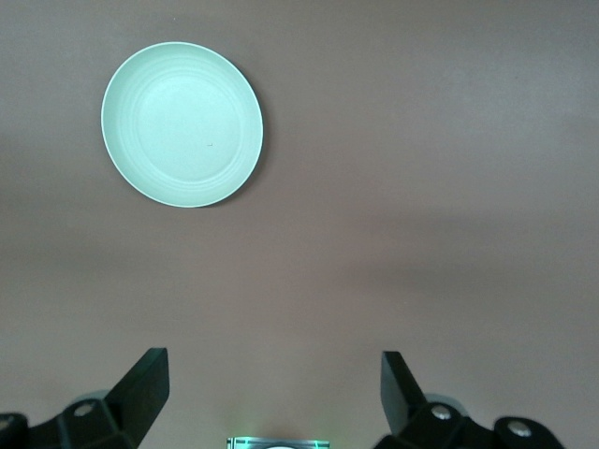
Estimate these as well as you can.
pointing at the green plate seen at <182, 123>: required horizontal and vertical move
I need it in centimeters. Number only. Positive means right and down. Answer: (-15.8, -16.5)
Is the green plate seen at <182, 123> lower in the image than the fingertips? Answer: no
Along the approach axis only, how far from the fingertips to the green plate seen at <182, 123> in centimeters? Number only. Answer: 38.4
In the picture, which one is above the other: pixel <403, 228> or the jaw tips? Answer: pixel <403, 228>
